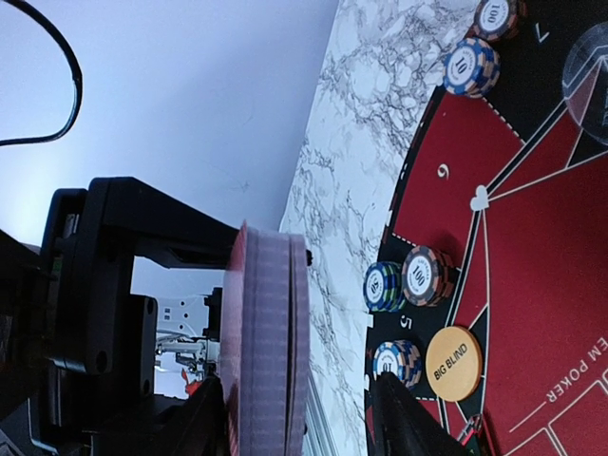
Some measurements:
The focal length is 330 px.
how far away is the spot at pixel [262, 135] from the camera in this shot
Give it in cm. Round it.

Estimated at 61cm.

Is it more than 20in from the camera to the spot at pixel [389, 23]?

No

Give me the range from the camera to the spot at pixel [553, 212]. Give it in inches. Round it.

It's about 5in away.

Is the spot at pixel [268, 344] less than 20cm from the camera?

Yes

